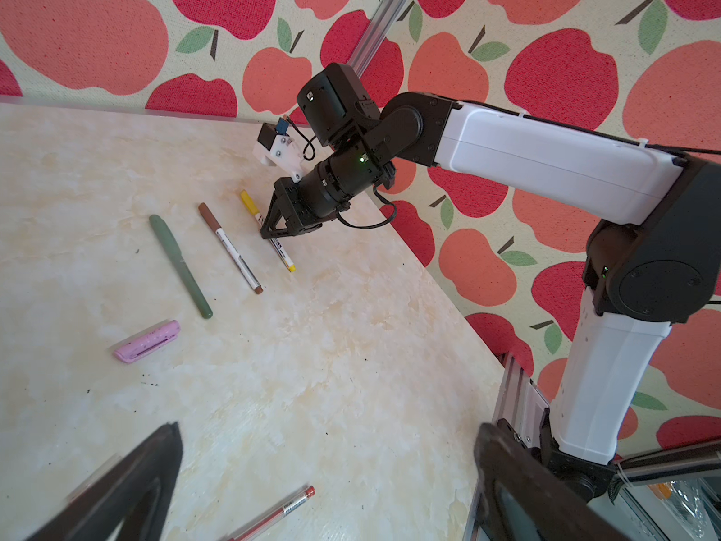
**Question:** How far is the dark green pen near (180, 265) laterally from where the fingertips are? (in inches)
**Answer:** left: 6.5

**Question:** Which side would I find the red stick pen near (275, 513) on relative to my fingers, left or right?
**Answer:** left

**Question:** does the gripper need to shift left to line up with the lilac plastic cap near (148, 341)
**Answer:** Yes

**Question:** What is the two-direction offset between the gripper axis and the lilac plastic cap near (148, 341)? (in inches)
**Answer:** left: 6.6, down: 4.0

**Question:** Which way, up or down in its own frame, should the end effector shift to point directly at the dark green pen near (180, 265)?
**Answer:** down

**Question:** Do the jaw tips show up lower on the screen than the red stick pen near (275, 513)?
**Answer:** No

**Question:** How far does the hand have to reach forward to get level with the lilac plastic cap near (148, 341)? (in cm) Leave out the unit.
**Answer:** 16.8

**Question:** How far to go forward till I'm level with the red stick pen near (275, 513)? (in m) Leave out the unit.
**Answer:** 0.090

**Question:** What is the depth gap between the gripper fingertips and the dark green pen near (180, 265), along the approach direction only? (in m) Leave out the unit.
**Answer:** 0.256

